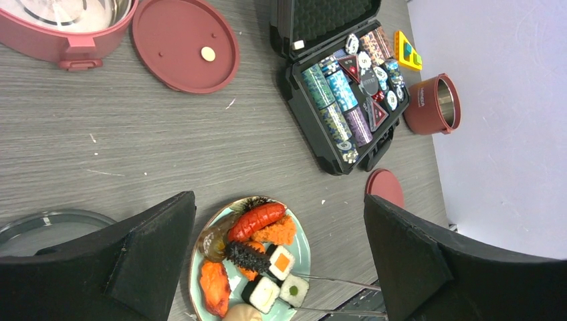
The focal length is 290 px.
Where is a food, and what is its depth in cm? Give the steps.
Pixel: (278, 233)
Edge pixels: (270, 225), (280, 244)
Size in pixels = sqrt((280 - 270)^2 + (244 - 225)^2) = 21 px
Real size: about 3.2 cm
Depth = focal length * real size / size in pixels = 290 * 3.2 / 21 = 44.2 cm
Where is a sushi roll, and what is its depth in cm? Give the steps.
Pixel: (261, 292)
Edge pixels: (247, 284), (275, 301)
Size in pixels = sqrt((275 - 247)^2 + (301 - 284)^2) = 33 px
Real size: about 4.6 cm
Depth = focal length * real size / size in pixels = 290 * 4.6 / 33 = 40.4 cm
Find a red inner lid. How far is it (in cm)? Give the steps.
Pixel: (178, 26)
Edge pixels: (136, 46), (237, 46)
Size in pixels = 237 - 136 = 101 px
Real size: about 14.2 cm
Depth = focal length * real size / size in pixels = 290 * 14.2 / 101 = 40.8 cm
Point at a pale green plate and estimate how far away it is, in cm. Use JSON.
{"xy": [300, 250], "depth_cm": 45.9}
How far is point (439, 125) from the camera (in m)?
0.706
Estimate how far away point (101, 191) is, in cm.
31.5
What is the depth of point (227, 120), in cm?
42.7
